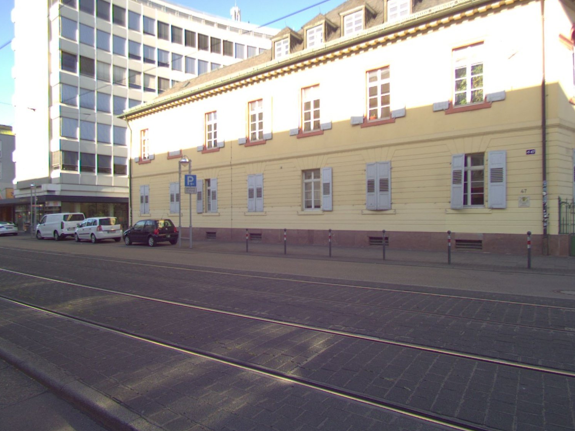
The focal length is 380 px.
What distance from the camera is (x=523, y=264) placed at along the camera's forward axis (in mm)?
11755

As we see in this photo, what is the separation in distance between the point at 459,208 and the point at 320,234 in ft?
20.3

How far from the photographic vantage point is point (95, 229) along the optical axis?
23.0 meters

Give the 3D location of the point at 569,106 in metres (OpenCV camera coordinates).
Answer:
(9.71, -3.67, 13.95)

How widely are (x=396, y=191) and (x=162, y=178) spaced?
16.2 meters

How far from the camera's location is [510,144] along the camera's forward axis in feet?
46.3

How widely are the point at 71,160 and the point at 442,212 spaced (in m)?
35.2

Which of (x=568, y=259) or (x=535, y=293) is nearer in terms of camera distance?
(x=535, y=293)

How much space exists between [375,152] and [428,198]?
9.63ft

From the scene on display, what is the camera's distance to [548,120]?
1343 cm

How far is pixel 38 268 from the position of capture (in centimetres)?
1064

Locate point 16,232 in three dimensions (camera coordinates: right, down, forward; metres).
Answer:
(-26.05, 1.65, 35.00)

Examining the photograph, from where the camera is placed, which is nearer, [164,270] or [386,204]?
[164,270]

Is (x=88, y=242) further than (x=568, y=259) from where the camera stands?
Yes

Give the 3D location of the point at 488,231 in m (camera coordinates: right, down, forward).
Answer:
(7.29, 0.57, 14.53)

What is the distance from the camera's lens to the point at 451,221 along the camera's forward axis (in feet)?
49.9

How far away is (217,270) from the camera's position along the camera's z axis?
1037cm

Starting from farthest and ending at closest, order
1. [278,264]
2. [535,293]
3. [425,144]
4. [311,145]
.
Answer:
[311,145]
[425,144]
[278,264]
[535,293]

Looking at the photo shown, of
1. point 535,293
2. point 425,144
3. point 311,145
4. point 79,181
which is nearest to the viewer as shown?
point 535,293

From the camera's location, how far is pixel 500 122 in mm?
14277

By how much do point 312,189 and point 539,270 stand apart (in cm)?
1081

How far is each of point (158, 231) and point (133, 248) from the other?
5.71 ft

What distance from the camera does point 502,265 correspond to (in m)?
11.6
